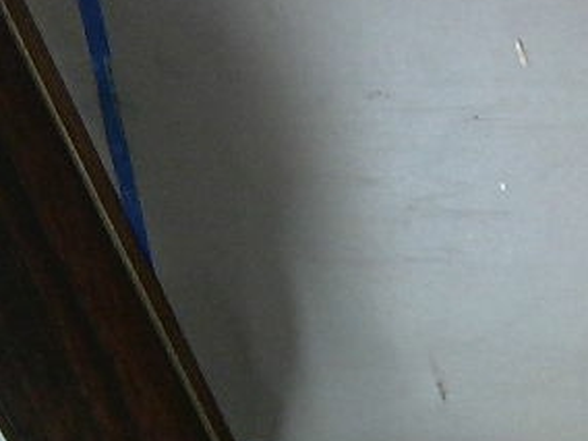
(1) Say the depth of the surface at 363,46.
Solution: 38.5 centimeters
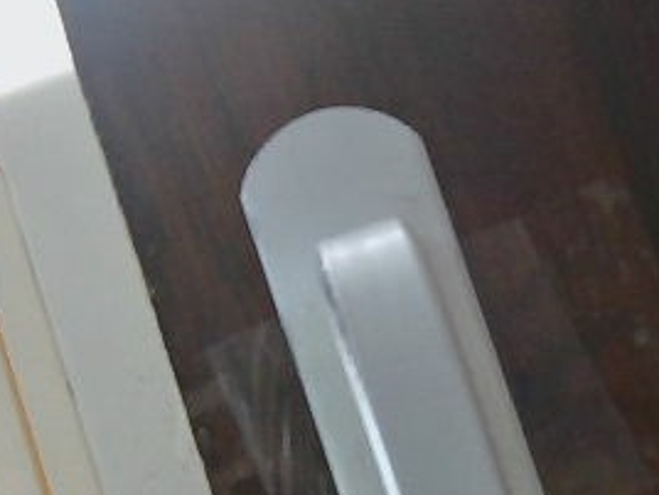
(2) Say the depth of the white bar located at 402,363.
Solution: 14.9 centimeters
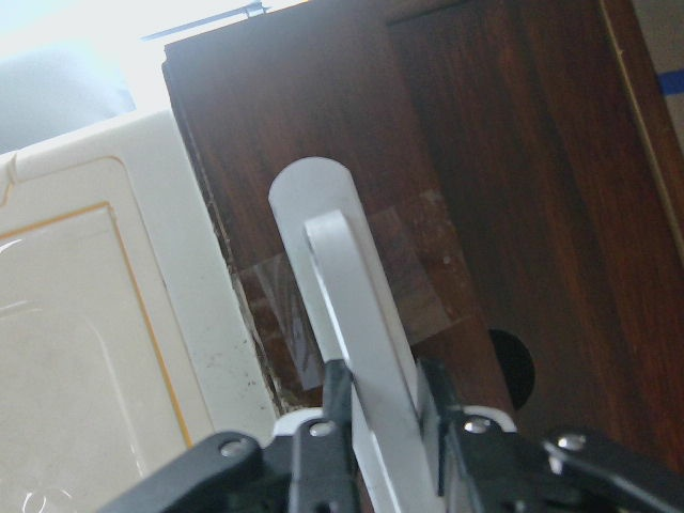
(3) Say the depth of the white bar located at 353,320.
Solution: 14.8 centimeters
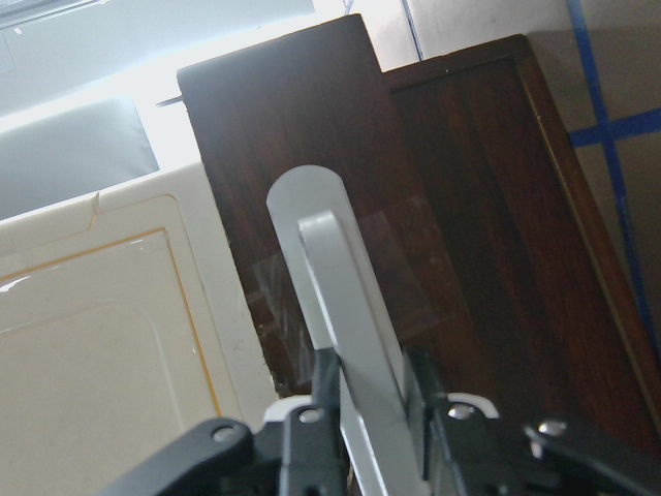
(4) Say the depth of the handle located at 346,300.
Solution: 15.1 centimeters
